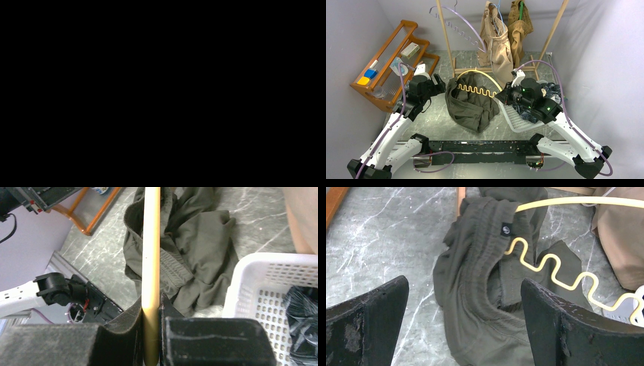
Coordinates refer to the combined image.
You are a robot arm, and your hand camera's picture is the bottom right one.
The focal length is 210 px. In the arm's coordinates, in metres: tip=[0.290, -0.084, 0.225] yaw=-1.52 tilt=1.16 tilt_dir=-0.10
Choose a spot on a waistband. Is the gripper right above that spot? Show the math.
Waistband: at (474, 274)
Where the gripper would land: (425, 296)
Error right in the picture ≈ 0.051 m
Error up in the picture ≈ 0.026 m
Picture right, in the arm's axes = (cos(yaw), sin(yaw)) = (cos(-1.52), sin(-1.52)) = (0.051, -0.999)
Picture up, in the arm's axes = (-sin(yaw), cos(yaw)) = (0.999, 0.051)
Move = error right · picture right + error up · picture up = 0.051 · (0.051, -0.999) + 0.026 · (0.999, 0.051) = (0.029, -0.050) m
Target = tip + move = (0.290, -0.084) + (0.029, -0.050) = (0.319, -0.134) m
Distance to move = √(0.029² + (-0.050)²) = 0.058 m
Lined up (within 0.02 m)? 0.058 ≥ 0.02, so no
